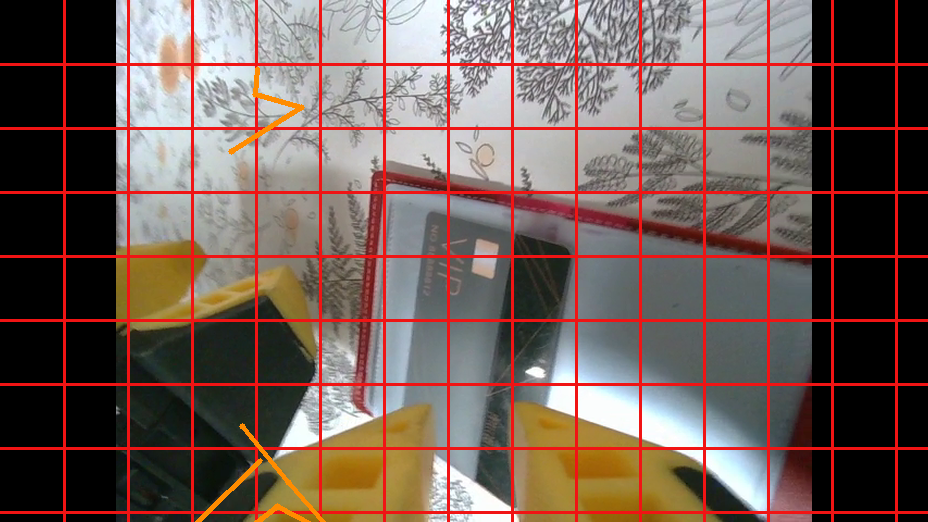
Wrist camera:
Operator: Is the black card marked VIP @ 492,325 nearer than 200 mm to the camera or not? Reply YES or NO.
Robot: YES
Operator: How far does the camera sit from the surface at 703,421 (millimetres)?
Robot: 107 mm
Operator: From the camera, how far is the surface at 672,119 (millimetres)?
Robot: 106 mm
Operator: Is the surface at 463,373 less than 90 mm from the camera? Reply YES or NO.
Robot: NO
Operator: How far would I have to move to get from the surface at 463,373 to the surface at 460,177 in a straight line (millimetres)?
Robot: 69 mm
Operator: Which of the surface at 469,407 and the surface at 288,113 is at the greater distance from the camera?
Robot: the surface at 288,113
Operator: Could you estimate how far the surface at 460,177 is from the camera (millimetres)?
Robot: 149 mm
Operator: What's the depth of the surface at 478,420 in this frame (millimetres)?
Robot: 149 mm
